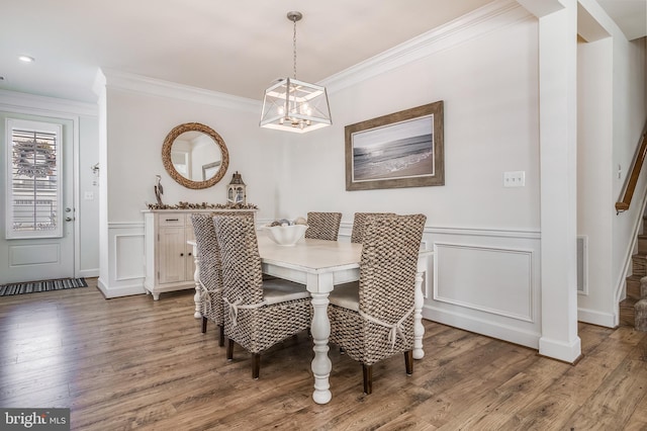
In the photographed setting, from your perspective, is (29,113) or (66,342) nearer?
(66,342)

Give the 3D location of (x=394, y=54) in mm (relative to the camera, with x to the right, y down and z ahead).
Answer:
(687, -1555, 3492)

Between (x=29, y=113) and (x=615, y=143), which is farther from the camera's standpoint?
(x=29, y=113)

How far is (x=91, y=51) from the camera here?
349 centimetres

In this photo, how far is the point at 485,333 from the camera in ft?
9.29

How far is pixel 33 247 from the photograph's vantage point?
16.1ft

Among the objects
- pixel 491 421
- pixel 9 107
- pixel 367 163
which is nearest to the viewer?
pixel 491 421

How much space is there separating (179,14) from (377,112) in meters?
1.99

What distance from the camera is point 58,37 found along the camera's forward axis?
3.21m

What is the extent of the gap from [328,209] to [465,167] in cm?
187

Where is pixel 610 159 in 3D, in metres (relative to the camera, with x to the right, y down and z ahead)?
(2.29, -0.45, 2.89)

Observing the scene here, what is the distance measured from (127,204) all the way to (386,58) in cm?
328

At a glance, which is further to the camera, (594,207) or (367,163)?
(367,163)

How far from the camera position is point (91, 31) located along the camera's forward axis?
310 centimetres

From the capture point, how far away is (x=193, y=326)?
10.2 feet

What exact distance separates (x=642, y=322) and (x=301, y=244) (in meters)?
2.74

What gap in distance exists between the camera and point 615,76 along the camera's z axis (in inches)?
117

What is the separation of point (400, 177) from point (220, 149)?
2554mm

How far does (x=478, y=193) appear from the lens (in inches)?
114

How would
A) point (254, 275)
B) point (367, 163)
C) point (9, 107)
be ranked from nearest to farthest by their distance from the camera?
point (254, 275) → point (367, 163) → point (9, 107)

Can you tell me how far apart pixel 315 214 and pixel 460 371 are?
1.89m

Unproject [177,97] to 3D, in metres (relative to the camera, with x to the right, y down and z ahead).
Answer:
(-1.81, -1.46, 4.48)

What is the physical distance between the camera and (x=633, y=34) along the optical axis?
10.3 ft
